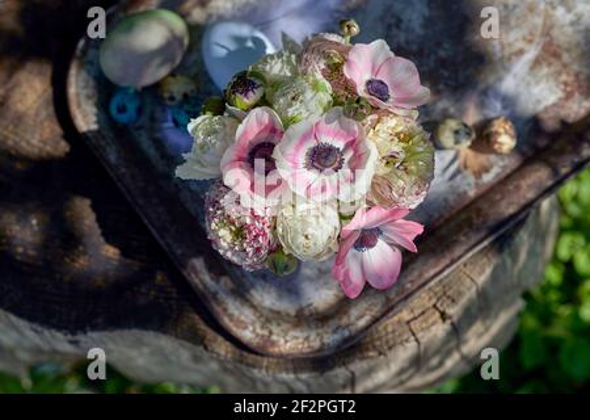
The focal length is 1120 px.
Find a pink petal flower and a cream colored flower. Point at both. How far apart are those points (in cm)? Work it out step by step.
Pink petal flower: at (373, 250), depth ~ 82.5 cm
Cream colored flower: at (399, 160), depth ~ 78.4 cm
Gap across the image ~ 6.6 cm
Depth gap = 82.5 - 78.4 = 4.1 cm
Distance = sqrt(gap across the image**2 + depth gap**2) = sqrt(6.6**2 + 4.1**2) = 7.8 cm
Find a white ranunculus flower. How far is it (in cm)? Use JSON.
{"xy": [207, 147], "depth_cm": 78.9}
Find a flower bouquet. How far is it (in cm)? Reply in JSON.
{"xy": [316, 160], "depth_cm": 75.8}
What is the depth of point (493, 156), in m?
1.079
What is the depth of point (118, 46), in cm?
101.2
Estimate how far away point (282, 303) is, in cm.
106.9
